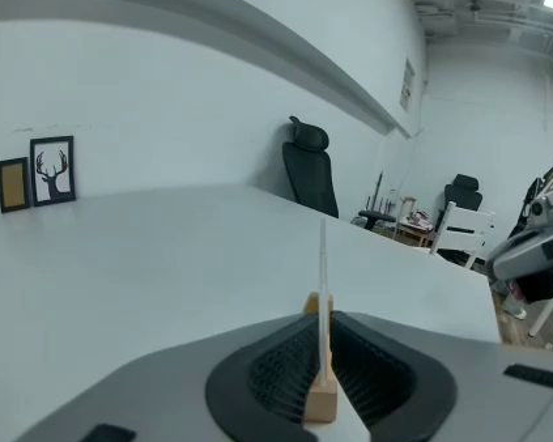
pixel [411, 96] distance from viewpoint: 1.66 m.
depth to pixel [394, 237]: 1.82 m.
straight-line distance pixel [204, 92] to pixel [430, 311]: 0.95 m.
